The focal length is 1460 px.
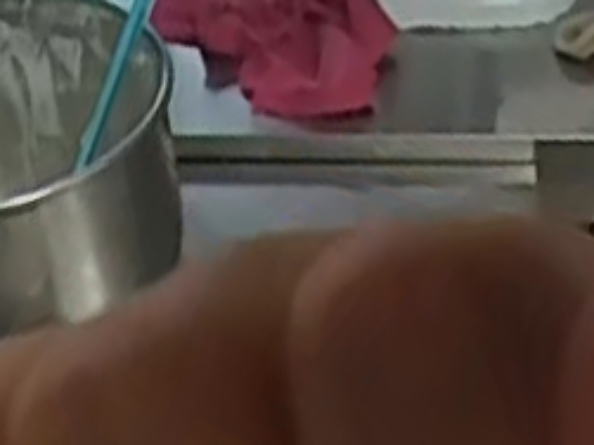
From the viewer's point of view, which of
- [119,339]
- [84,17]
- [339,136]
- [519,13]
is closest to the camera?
[119,339]

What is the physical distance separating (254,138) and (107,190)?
36.3 cm

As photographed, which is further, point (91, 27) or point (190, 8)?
point (190, 8)

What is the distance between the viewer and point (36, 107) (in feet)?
3.205

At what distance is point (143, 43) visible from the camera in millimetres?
868

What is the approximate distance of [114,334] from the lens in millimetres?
105

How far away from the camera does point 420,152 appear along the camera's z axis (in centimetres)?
113.5

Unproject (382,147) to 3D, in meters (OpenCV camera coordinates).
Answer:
(0.066, -0.058, 1.143)

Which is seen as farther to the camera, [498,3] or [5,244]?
[498,3]

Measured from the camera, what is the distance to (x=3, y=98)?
0.965 m

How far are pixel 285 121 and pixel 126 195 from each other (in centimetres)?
35.8

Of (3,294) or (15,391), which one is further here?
(3,294)

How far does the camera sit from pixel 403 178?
1.110 metres

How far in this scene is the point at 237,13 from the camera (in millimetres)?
1233

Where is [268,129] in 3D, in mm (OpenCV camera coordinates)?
(-23, -75, 1176)

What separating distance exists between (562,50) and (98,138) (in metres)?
0.526

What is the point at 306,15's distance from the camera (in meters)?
1.241

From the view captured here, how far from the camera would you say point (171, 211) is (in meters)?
0.891

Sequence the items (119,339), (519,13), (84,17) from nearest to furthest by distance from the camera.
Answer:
(119,339), (84,17), (519,13)

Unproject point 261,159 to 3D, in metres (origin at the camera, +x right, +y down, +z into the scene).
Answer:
(-0.028, -0.049, 1.150)

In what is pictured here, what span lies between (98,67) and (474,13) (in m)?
0.461

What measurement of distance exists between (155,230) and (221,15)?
393mm

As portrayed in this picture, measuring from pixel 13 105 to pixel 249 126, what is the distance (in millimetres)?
265
